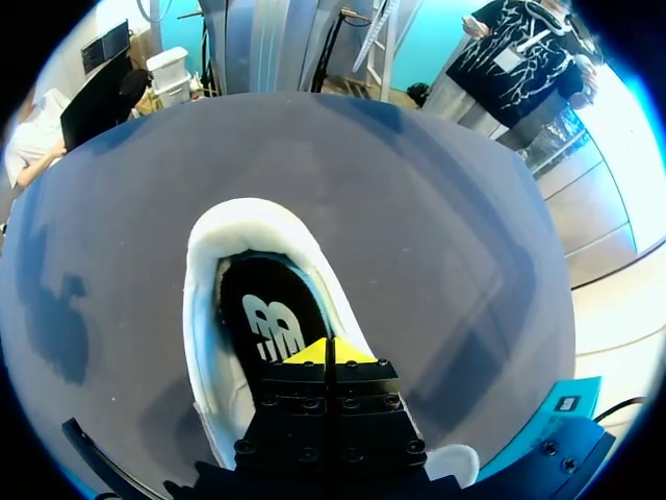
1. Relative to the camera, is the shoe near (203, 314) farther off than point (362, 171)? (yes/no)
No.
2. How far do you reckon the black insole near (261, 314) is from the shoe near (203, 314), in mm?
About 31 millimeters, straight-line.
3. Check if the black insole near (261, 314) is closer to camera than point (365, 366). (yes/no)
No.
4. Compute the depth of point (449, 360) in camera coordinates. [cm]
19.4 centimeters from the camera.
